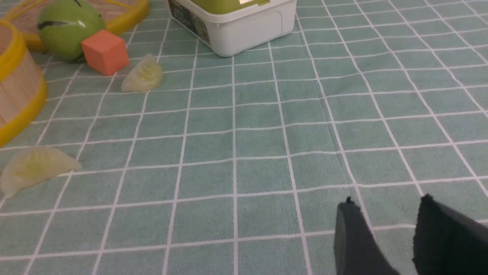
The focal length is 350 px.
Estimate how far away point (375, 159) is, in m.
0.293
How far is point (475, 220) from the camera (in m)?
0.245
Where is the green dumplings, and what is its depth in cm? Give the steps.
Pixel: (34, 168)
Edge pixels: (28, 147), (42, 181)
Span in the image = sqrt((42 - 28)^2 + (181 - 147)^2) = 37 px
Physical span ≈ 3.1 cm
Depth = focal length * physical span / span in the image = 350 * 3.1 / 37 = 29.3 cm
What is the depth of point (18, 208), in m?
0.278
